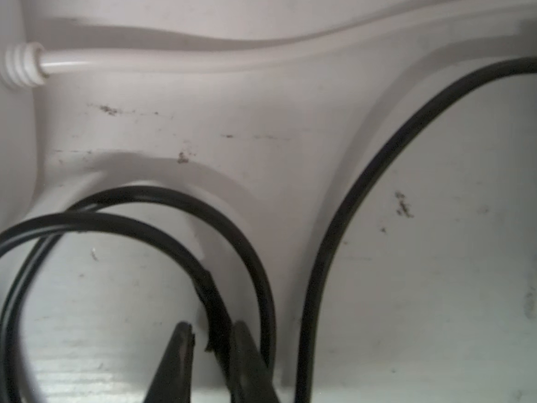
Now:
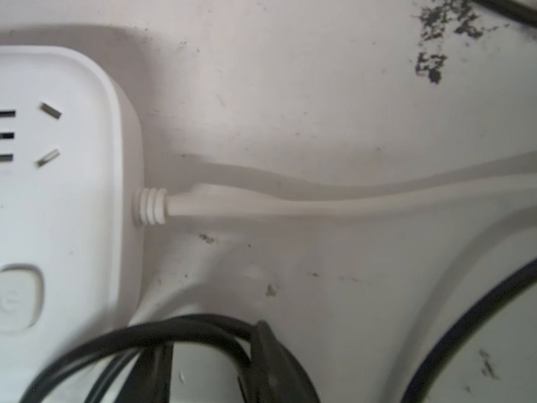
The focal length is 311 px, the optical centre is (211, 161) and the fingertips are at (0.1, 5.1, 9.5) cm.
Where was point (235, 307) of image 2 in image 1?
[146, 179]
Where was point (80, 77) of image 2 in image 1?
out of view
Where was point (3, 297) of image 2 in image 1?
out of view
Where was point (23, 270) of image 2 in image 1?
out of view
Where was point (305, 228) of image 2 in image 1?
[216, 88]
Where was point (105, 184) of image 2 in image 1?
out of view
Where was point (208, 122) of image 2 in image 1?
out of view
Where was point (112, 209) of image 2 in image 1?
out of view
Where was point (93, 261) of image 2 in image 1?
out of view
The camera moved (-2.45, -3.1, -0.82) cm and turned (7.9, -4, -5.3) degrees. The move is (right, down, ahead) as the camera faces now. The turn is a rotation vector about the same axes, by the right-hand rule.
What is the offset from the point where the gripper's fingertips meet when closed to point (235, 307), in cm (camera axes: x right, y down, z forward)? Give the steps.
In image 1: (146, 179)
Lens distortion: small, but non-square pixels can throw off triangulation
Depth ≈ 11.3 cm
Right of the camera ≈ 0.9 cm
Down from the camera ≈ 5.0 cm
Offset = (right, down, depth) - fingertips = (0.9, 5.0, 11.3) - (0.1, 5.1, 9.5) = (0.8, -0.1, 1.8) cm
If I closed now, would that point be between the fingertips? no
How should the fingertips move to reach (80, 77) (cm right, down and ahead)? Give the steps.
In image 1: out of view, so can't triangulate
Depth ≈ 9.6 cm
Right of the camera ≈ -4.0 cm
Down from the camera ≈ -2.4 cm
Offset = (right, down, depth) - fingertips = (-4.0, -2.4, 9.6) - (0.1, 5.1, 9.5) = (-4.1, -7.5, 0.1) cm
If I closed now, would that point be between the fingertips? no
